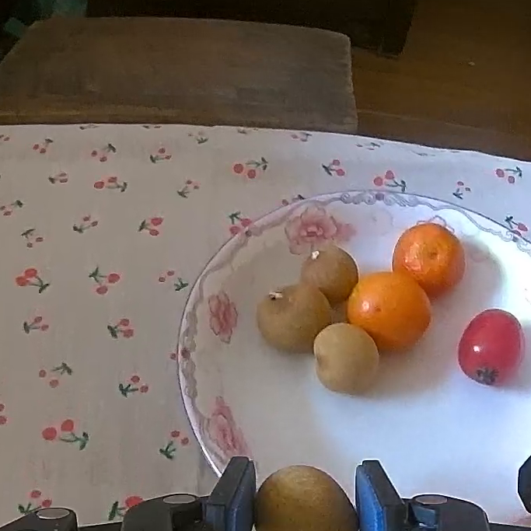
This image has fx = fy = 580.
### Suppose the plate located at (448,433) and a cup placed at the exact middle of the image trade positions. Which way does the cup travel, right or left? Return JSON.
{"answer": "right"}

### If this image were split down the middle into two tiles, which tile would hold the red oval fruit located at (491,345), right or left? Return JSON.
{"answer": "right"}

### If this photo were converted to a disparity image with closer points shown lighter, which would be darker, the red oval fruit located at (491,345) or the kiwi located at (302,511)? Return JSON.
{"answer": "the red oval fruit"}

### A vertical partition drawn in the image halfway between the red oval fruit located at (491,345) and the kiwi splits the picture in two. Which part holds the kiwi: left or right? Return JSON.
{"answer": "left"}

### Consider two claims. First: the kiwi is farther from the lens than the small brown round fruit located at (344,352). Second: the small brown round fruit located at (344,352) is farther from the lens than the kiwi. Which one is correct, the second claim or the first claim? Return JSON.
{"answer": "the second claim"}

